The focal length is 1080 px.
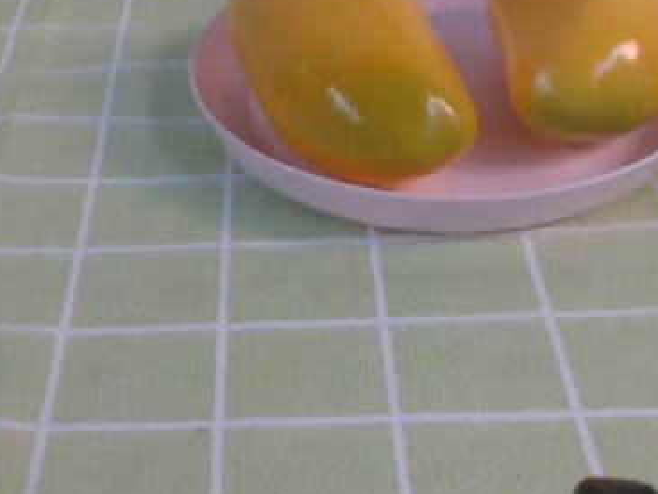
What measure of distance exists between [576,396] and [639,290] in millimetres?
50

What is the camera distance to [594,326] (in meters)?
0.319

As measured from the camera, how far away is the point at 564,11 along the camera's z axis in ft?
1.214

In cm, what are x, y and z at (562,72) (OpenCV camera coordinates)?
(7.4, -5.5, 36.0)

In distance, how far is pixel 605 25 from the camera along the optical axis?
363 millimetres

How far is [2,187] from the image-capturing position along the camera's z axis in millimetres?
383

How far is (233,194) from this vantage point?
0.377 metres

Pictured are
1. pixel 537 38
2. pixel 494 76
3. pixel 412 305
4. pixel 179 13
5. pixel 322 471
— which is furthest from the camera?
pixel 179 13

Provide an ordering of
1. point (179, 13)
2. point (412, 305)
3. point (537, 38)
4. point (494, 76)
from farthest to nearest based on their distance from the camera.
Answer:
point (179, 13), point (494, 76), point (537, 38), point (412, 305)

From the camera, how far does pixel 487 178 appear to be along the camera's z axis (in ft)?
1.242

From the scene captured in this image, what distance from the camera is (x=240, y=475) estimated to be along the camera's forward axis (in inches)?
10.85

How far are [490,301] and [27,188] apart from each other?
0.554 ft

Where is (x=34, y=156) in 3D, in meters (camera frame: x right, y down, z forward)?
(-0.109, -0.034, 0.399)

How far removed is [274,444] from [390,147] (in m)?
0.108

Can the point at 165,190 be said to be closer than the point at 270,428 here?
No

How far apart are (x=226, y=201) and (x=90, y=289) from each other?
2.42 inches

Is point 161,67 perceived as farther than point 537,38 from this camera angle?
Yes

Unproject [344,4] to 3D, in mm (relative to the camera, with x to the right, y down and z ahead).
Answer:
(5, -79, 362)

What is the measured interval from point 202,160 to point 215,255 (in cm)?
5.7

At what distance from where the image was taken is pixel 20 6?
19.82 inches

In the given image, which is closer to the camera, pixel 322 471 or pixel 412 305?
pixel 322 471

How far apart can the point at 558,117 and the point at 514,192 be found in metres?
0.039

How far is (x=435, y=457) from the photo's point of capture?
28.0cm
